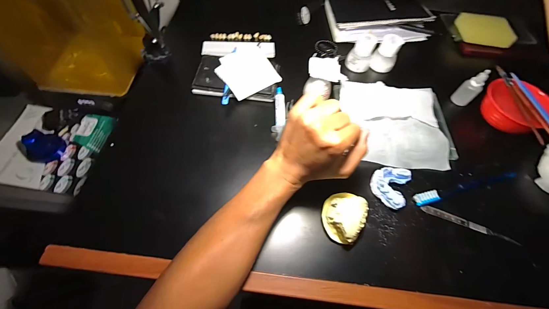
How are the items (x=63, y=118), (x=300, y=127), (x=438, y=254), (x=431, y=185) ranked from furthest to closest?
(x=63, y=118) > (x=431, y=185) > (x=438, y=254) > (x=300, y=127)

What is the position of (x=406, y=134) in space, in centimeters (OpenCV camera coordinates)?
(22.7, -3.4, 42.6)

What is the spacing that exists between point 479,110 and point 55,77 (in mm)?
907

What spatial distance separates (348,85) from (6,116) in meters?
0.964

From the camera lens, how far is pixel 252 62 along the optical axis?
48.2 centimetres

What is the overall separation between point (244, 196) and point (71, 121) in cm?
58.6

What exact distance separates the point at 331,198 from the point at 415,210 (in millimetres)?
137

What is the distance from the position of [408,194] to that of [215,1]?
65.6cm

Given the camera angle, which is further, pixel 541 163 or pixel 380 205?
pixel 541 163

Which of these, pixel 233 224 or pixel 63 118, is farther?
pixel 63 118

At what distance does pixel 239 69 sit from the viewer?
0.473 m

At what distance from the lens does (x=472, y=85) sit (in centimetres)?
45.5

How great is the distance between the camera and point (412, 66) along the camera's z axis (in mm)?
644

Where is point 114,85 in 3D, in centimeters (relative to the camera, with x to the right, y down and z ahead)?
(-38.0, -16.4, 58.9)

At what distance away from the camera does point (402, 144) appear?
41.8 cm

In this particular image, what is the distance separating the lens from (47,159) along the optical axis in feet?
1.887

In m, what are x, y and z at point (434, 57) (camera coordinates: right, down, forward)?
(0.396, -0.239, 0.611)

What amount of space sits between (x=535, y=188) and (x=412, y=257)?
0.255 m

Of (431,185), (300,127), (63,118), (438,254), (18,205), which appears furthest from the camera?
(63,118)

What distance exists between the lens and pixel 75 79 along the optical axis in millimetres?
583

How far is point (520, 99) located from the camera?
0.433 m

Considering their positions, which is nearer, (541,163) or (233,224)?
(233,224)

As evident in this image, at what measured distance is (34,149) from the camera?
57.0cm
